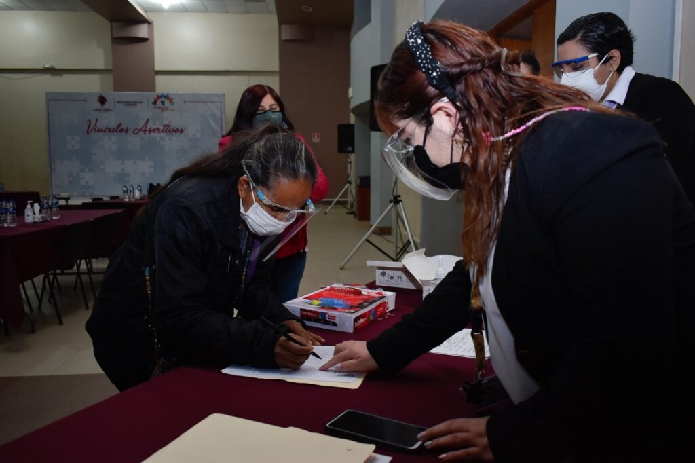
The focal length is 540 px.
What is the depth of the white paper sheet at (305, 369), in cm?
111.7
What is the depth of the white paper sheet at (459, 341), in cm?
130.8
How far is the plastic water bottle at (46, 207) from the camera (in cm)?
439.8
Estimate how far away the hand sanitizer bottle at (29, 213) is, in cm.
410.9
